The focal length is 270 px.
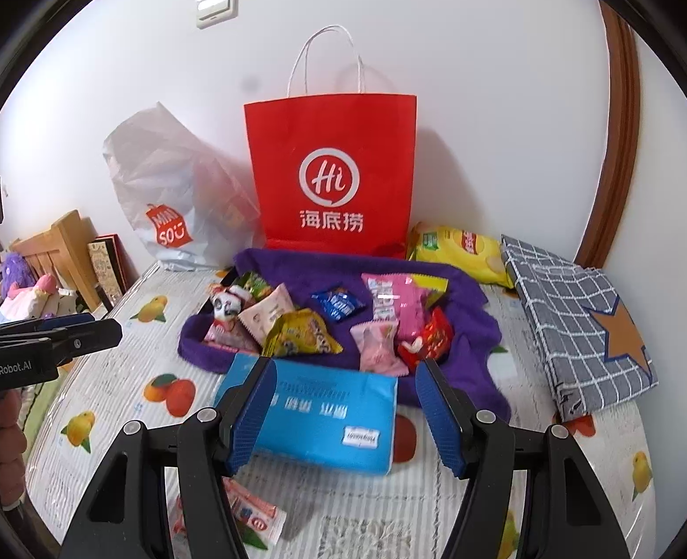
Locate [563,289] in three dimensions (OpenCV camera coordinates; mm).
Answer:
(388, 11, 362)

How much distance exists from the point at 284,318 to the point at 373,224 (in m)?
0.188

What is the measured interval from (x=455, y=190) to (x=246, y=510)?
1.773 ft

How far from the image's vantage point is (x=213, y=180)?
37.7 cm

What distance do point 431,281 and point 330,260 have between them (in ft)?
0.535

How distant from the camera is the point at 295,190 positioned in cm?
37.0

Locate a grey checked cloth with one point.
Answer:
(578,328)

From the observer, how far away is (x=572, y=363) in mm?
235

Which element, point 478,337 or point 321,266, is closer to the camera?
point 478,337

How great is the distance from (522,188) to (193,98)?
0.666m

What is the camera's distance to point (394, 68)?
339 millimetres

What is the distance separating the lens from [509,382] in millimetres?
258

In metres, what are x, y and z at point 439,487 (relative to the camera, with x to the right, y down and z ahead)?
(0.087, 0.186, 0.179)

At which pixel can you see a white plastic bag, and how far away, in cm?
(170,201), 34.2 cm

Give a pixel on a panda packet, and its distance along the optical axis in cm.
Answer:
(225, 304), 28.1 cm

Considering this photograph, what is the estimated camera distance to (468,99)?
34.8 centimetres

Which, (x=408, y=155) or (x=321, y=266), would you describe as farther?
(x=321, y=266)

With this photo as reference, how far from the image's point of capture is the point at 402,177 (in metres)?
0.326

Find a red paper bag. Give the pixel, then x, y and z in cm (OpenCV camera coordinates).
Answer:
(337, 170), at (-0.9, -14.5, 34.0)

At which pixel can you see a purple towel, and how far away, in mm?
(473, 337), 273 mm

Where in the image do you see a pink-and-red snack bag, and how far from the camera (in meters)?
[249, 510], 0.147 meters

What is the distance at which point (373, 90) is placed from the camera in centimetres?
36.8

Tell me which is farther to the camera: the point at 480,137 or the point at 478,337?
the point at 480,137
